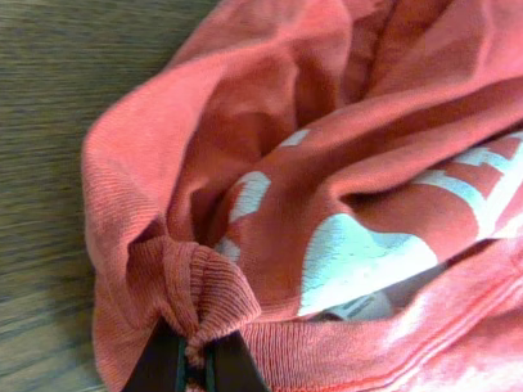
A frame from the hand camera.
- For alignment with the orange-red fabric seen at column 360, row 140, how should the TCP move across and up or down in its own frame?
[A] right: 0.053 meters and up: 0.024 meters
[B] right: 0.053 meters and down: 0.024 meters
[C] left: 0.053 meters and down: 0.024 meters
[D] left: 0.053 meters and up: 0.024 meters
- [A] right: 0.053 meters and up: 0.024 meters
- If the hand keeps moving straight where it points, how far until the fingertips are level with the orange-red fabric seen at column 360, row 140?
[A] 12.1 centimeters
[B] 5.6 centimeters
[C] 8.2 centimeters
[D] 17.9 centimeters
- [B] 5.6 centimeters
